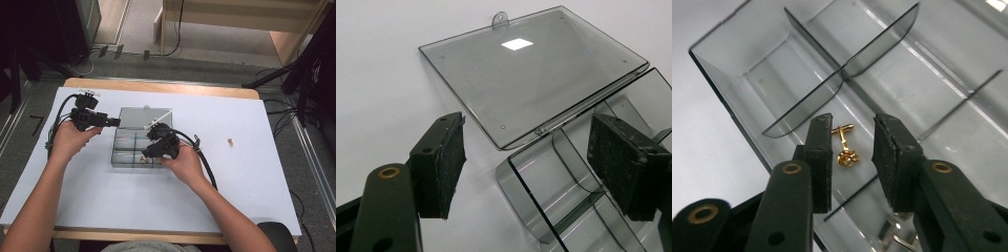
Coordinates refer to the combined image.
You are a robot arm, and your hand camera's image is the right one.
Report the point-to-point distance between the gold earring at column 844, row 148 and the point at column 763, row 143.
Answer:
2.2 inches
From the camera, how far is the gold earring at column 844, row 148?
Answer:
5.6 inches
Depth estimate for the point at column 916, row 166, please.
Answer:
2.7 inches
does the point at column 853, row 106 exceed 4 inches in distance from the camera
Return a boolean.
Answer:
True
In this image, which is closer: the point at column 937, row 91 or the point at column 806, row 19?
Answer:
The point at column 937, row 91
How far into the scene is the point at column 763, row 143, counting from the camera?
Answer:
6.2 inches
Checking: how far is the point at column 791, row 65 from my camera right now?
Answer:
6.4 inches
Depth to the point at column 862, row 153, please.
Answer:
5.6 inches
